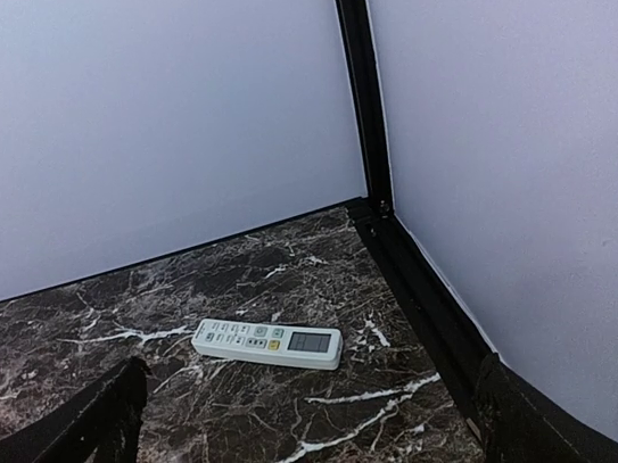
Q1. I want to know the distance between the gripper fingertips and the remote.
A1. approx. 0.273 meters

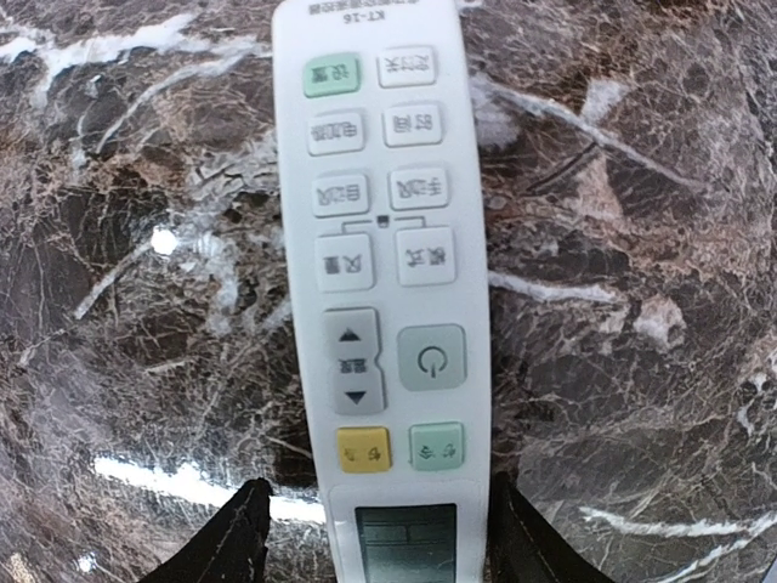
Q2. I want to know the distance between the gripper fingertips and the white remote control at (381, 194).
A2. approx. 0.073 meters

